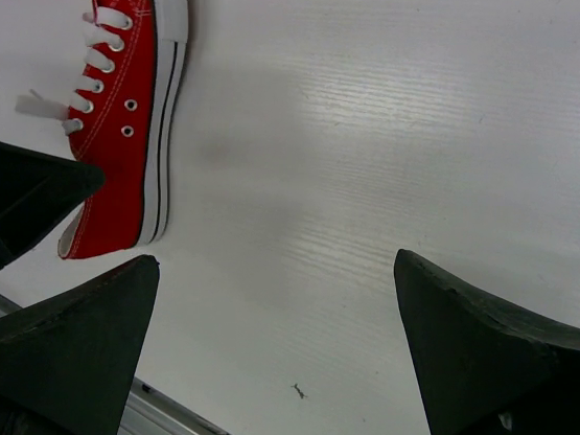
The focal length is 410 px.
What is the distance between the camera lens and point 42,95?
0.414 m

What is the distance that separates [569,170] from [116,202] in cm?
29.1

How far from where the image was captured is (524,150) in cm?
21.9

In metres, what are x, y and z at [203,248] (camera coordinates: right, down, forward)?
(-0.071, 0.025, 0.338)

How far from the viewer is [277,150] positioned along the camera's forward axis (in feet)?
0.956

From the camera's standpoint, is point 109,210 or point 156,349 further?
point 156,349

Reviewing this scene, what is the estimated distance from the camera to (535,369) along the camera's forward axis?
0.065m

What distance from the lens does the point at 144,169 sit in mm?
317

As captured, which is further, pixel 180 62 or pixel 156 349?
pixel 156 349

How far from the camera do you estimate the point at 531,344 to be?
0.067 meters

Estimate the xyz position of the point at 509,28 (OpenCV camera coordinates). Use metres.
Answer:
(0.116, -0.099, 0.214)

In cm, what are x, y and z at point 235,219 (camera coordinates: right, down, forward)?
(-4.2, 0.1, 31.8)

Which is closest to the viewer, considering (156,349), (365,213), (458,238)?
(458,238)

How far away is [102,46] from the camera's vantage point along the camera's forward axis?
0.919 feet

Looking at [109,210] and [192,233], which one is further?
[192,233]

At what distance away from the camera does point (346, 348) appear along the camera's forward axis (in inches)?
11.33

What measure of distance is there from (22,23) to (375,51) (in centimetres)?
37.9

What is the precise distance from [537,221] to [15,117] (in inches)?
19.64

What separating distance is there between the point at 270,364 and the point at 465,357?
0.823 feet

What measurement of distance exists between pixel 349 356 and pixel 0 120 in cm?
45.4

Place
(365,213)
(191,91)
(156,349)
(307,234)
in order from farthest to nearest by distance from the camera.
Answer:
(156,349), (191,91), (307,234), (365,213)

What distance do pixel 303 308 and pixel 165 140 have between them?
0.169 metres

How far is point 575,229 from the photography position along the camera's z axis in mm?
213
